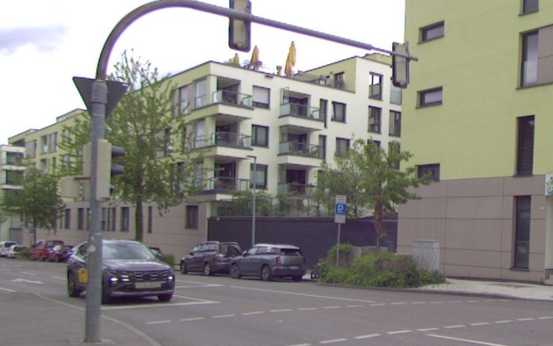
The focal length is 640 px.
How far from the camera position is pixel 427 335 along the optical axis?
10.2 meters

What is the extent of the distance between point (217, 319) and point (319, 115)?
41.0 m

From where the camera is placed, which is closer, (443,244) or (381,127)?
(443,244)

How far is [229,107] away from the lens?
154 feet

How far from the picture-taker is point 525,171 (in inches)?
956

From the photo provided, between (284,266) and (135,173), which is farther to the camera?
(135,173)

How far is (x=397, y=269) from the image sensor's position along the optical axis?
2177 cm

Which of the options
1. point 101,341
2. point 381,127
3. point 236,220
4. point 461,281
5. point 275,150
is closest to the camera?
point 101,341

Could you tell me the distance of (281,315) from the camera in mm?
13106

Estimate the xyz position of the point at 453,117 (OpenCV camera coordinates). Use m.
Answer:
(7.67, -2.36, 27.45)

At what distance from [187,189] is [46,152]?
4590 cm

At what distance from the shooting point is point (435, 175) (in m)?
28.4

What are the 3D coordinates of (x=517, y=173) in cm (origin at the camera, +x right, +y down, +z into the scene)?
(949, -6, 2441)

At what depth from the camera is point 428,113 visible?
28782mm

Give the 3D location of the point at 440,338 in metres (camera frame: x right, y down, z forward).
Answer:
(2.60, 2.52, 9.77)

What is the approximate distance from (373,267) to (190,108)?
3005cm

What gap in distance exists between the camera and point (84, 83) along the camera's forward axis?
1068cm

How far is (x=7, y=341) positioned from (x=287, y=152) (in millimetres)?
39864

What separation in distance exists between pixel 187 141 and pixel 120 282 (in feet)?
94.3

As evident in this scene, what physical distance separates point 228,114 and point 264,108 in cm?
381

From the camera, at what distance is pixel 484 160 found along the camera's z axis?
2576cm

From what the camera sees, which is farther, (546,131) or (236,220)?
(236,220)

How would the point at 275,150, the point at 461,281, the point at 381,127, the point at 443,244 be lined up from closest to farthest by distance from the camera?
the point at 461,281, the point at 443,244, the point at 275,150, the point at 381,127
